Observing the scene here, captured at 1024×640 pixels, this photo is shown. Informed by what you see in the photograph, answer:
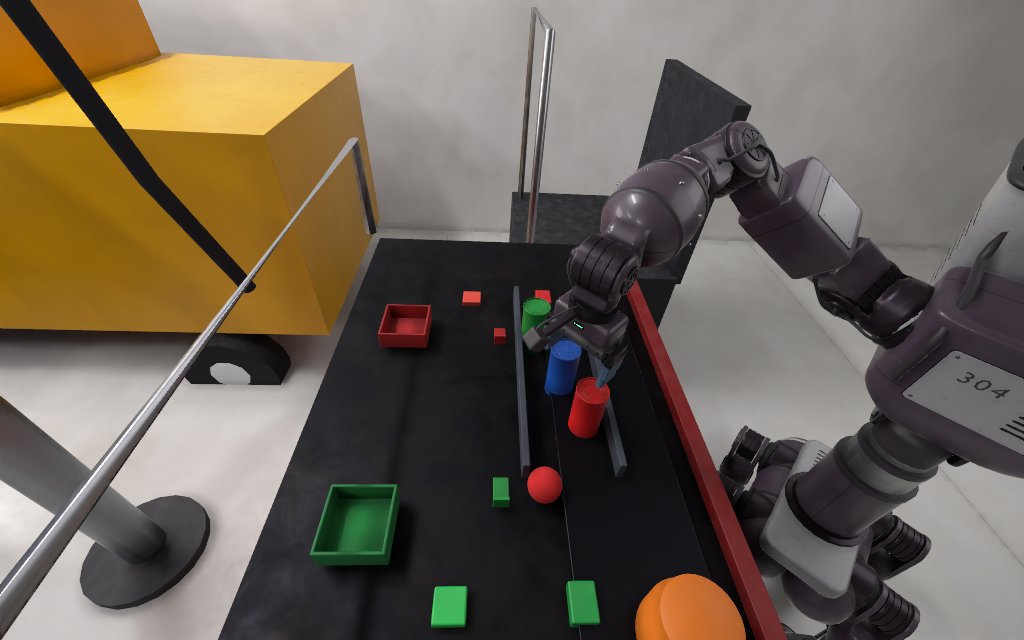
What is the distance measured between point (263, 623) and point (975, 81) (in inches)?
169.90

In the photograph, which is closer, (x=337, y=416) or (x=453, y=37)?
(x=337, y=416)

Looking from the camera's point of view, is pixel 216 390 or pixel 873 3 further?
pixel 873 3

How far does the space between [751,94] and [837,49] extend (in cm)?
49.2

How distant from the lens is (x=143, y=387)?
1.99 metres

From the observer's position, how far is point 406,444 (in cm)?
74.6

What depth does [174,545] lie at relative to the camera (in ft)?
4.78

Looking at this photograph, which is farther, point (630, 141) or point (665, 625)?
point (630, 141)

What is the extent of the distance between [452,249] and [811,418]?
2.00m

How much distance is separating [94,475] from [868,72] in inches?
149.25

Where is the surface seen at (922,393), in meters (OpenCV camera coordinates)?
(0.711, 0.127, 0.722)

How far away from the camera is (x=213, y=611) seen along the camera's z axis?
1.36 metres

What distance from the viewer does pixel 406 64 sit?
8.180 ft

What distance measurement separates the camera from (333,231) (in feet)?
6.30

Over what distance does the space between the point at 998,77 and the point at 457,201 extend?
355.9 centimetres

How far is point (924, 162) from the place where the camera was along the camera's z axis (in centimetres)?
298.0

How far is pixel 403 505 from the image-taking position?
665 mm

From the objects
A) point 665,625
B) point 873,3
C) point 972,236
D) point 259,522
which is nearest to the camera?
point 665,625

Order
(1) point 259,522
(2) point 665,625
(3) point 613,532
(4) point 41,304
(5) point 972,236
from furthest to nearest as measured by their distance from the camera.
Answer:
(4) point 41,304 → (1) point 259,522 → (5) point 972,236 → (3) point 613,532 → (2) point 665,625

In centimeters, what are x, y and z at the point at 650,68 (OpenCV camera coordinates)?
(84.5, -153.4, 254.1)

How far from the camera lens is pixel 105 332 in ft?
7.37

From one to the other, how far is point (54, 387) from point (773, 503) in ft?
9.84

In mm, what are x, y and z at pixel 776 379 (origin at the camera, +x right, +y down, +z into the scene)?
(1434, 323, 2259)
